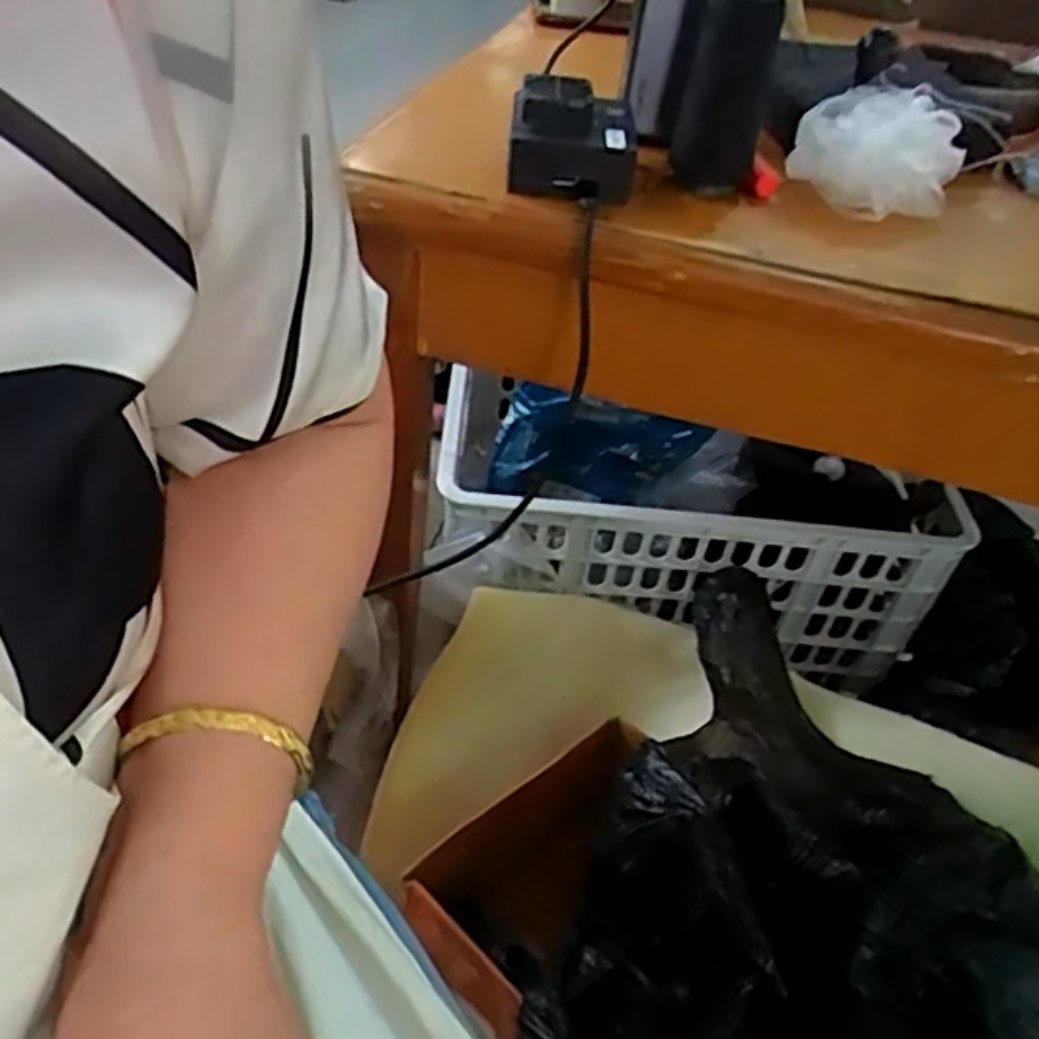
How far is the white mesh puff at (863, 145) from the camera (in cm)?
53.1
